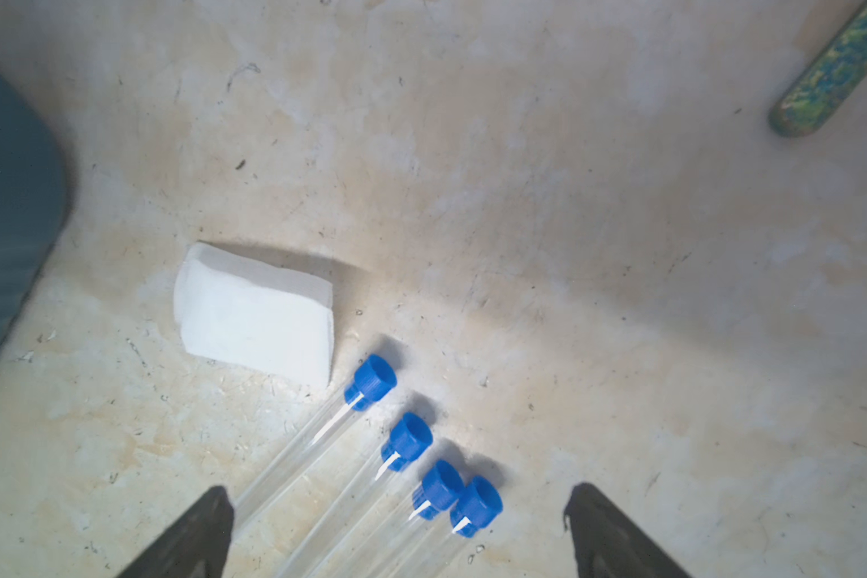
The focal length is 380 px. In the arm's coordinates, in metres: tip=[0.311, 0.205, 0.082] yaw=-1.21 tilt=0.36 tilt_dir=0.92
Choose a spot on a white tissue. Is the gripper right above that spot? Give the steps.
White tissue: pixel (253, 310)
Going straight down, the gripper lands at: (437, 377)
Error right in the image ≈ -0.084 m
Error up in the image ≈ 0.023 m
Image right, in the arm's axes = (cos(yaw), sin(yaw)) = (cos(-1.21), sin(-1.21)) = (0.353, -0.936)
Image up, in the arm's axes = (-sin(yaw), cos(yaw)) = (0.936, 0.353)
Move = error right · image right + error up · image up = -0.084 · (0.353, -0.936) + 0.023 · (0.936, 0.353) = (-0.008, 0.087) m
Goal = tip + move = (0.311, 0.205) + (-0.008, 0.087) = (0.303, 0.292) m
Length of the move = √((-0.008)² + 0.087²) = 0.087 m
Lined up (within 0.02 m)? 0.087 ≥ 0.02, so no
